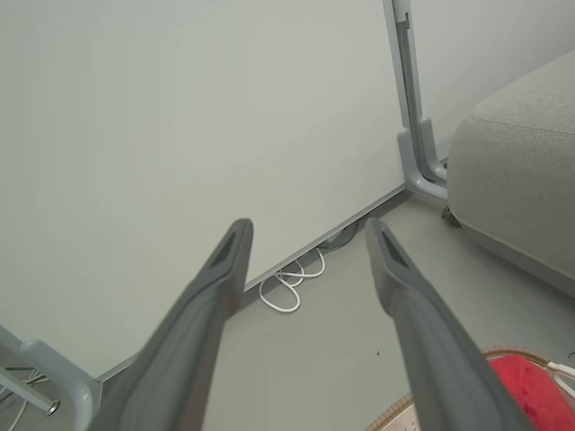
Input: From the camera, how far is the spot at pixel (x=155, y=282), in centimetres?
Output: About 65.4 cm
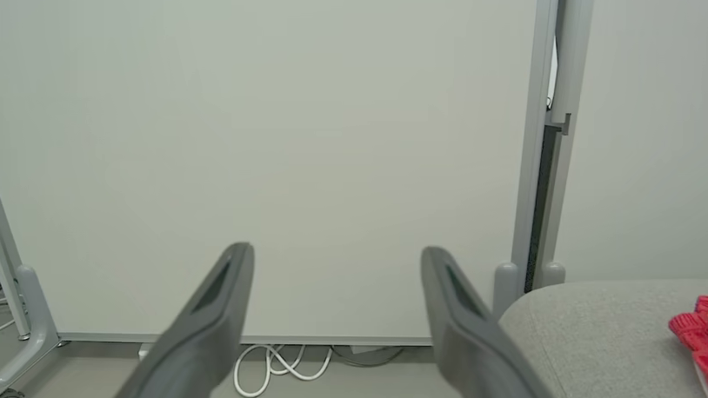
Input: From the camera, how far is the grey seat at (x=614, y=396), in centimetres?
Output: About 31.3 cm
